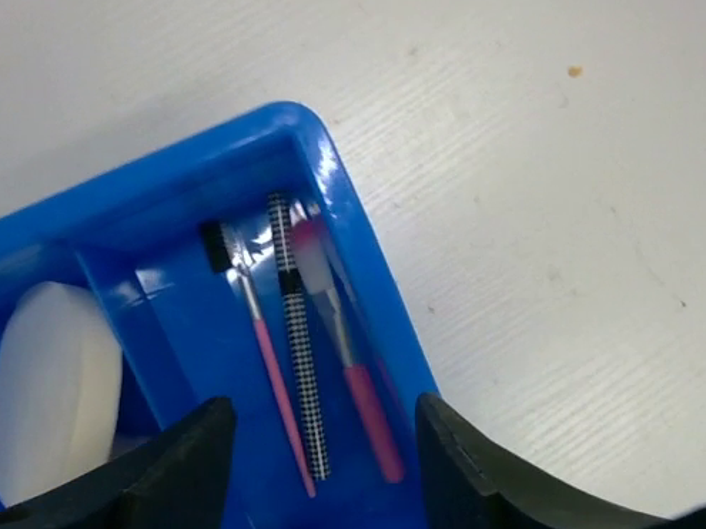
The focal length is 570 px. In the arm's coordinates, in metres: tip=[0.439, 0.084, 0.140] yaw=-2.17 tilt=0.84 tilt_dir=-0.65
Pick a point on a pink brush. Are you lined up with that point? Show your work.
Pink brush: pixel (307, 250)
Spot straight below the gripper: (320, 367)
Gap right in the picture ~ -0.005 m
Gap up in the picture ~ 0.052 m
Picture right, in the arm's axes = (cos(yaw), sin(yaw)) = (cos(-2.17), sin(-2.17)) = (-0.564, -0.826)
Picture up, in the arm's axes = (-sin(yaw), cos(yaw)) = (0.826, -0.564)
Move = gap right * picture right + gap up * picture up = -0.005 * (-0.564, -0.826) + 0.052 * (0.826, -0.564) = (0.046, -0.025) m
Goal = tip + move = (0.439, 0.084) + (0.046, -0.025) = (0.485, 0.059) m
Distance to move = sqrt(0.046**2 + (-0.025)**2) = 0.052 m
Lined up (within 0.02 m)? 0.052 >= 0.02, so no
